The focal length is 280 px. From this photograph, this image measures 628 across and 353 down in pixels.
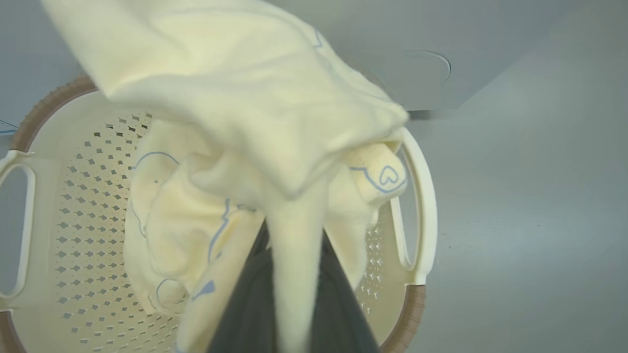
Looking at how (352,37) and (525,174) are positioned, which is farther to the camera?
(525,174)

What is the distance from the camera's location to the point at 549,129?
16.83 inches

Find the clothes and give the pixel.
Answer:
[226, 79]

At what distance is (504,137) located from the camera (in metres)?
0.412

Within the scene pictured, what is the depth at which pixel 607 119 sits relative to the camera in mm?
451

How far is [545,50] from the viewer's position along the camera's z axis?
0.457m

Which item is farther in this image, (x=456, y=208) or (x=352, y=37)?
(x=456, y=208)

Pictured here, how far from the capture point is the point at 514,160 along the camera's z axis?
15.99 inches

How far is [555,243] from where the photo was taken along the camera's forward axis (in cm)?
38.9

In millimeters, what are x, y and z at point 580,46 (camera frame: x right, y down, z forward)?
(450, -220, 474)

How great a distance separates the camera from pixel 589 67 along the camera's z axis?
46.7 cm

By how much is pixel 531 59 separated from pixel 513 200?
0.236 m

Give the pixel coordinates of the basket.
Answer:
[90, 204]

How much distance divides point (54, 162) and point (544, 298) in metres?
0.571

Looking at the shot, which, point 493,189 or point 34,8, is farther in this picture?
point 493,189

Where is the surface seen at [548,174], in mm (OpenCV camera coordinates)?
(335, -2, 410)

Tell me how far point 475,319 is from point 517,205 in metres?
0.163

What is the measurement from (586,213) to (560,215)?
1.85 inches

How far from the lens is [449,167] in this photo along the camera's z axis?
0.388 meters
